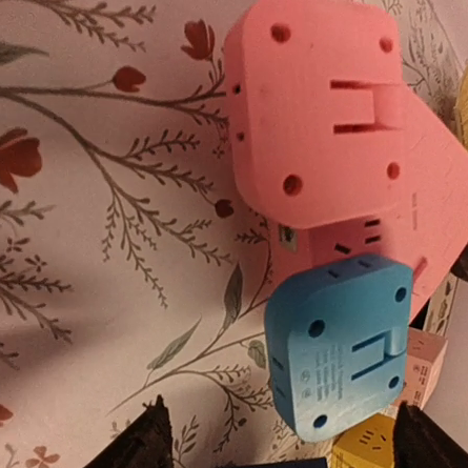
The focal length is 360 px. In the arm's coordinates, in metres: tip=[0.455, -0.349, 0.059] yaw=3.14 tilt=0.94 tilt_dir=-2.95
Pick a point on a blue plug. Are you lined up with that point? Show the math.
Blue plug: pixel (340, 348)
Going straight down, the gripper lands at: (162, 356)
Gap right in the image ≈ 0.027 m
Gap up in the image ≈ 0.013 m
Image right, in the arm's axes = (cos(yaw), sin(yaw)) = (cos(3.14), sin(3.14)) = (-1.000, 0.002)
Image up, in the arm's axes = (-sin(yaw), cos(yaw)) = (-0.002, -1.000)
Move = gap right × image right + gap up × image up = 0.027 × (-1.000, 0.002) + 0.013 × (-0.002, -1.000) = (-0.027, -0.013) m
New position = tip + move = (0.455, -0.349) + (-0.027, -0.013) = (0.428, -0.362) m
Distance to move = √((-0.027)² + (-0.013)²) = 0.030 m
Lined up (within 0.02 m)? 0.030 ≥ 0.02, so no
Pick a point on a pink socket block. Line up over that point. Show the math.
Pink socket block: pixel (411, 206)
Going straight down, the gripper lands at: (162, 356)
Gap right in the image ≈ 0.076 m
Gap up in the image ≈ 0.051 m
Image right, in the arm's axes = (cos(yaw), sin(yaw)) = (cos(3.14), sin(3.14)) = (-1.000, 0.002)
Image up, in the arm's axes = (-sin(yaw), cos(yaw)) = (-0.002, -1.000)
Move = gap right × image right + gap up × image up = 0.076 × (-1.000, 0.002) + 0.051 × (-0.002, -1.000) = (-0.076, -0.051) m
New position = tip + move = (0.455, -0.349) + (-0.076, -0.051) = (0.379, -0.400) m
Distance to move = √((-0.076)² + (-0.051)²) = 0.092 m
Lined up before the move (within 0.02 m)? 0.092 ≥ 0.02, so no
